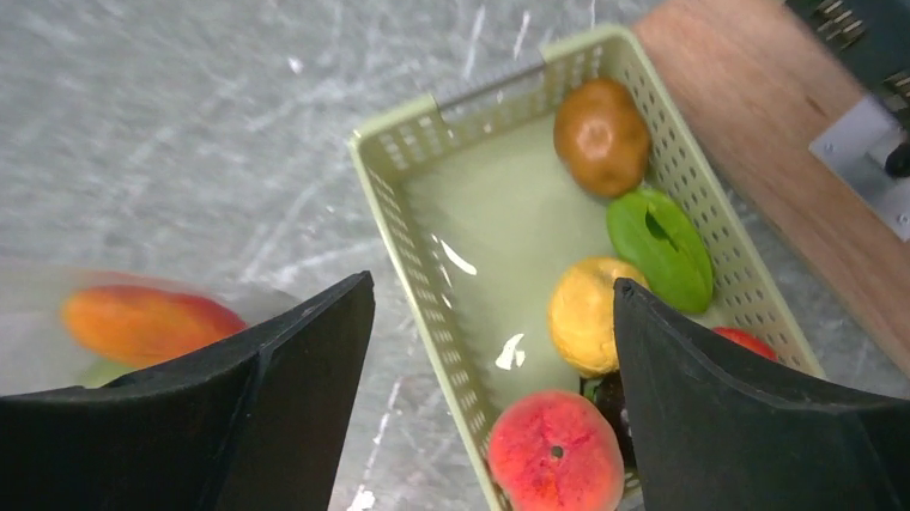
1. Sideways move to line up with the toy fruit at <554, 462>, please. Report lengths in centimeters.
Right 3.1 cm.
2. Do you know how far the fingertips are from the red fruit at <143, 326>? Report lengths in centimeters.
About 24.7 cm.
3. To get my fingers lined up with the orange-yellow fruit at <580, 316>, which way and how far do I move sideways? Report lengths in centimeters.
Right 5.0 cm.
4. to reach the wooden board at <763, 91> do the jaws go right? (yes/no)
Yes.
